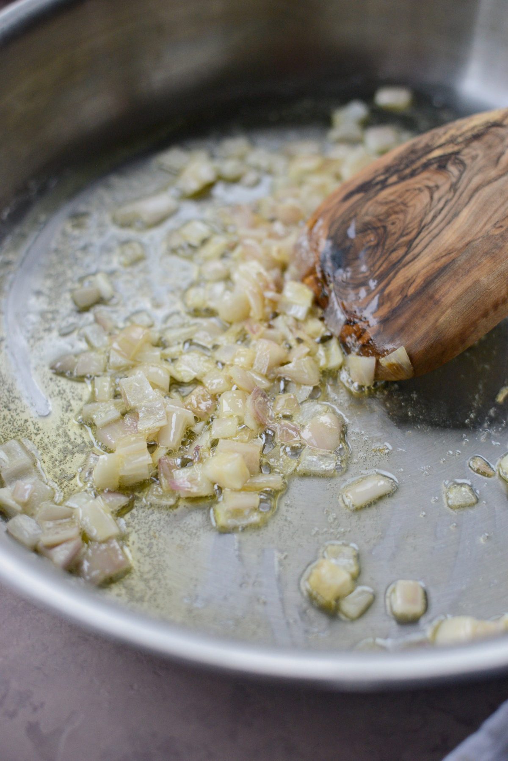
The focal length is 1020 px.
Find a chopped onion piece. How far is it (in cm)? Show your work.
Position in the image: (145, 211)
Endpoints: (113, 221), (177, 202)
Size in the image = √((177 - 113)² + (221 - 202)²) = 67 px
Real size ≈ 1.6 cm
Distance = focal length × real size / size in the image = 1020 × 1.6 / 67 = 24.4 cm
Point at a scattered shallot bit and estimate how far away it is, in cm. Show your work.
Position in the image: (367, 490)
Endpoints: (340, 500), (394, 480)
Size in the image = √((394 - 340)² + (500 - 480)²) = 58 px
Real size ≈ 1.1 cm
Distance = focal length × real size / size in the image = 1020 × 1.1 / 58 = 19.3 cm
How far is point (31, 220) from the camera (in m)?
0.245
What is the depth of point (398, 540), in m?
0.194
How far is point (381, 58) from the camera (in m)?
0.273
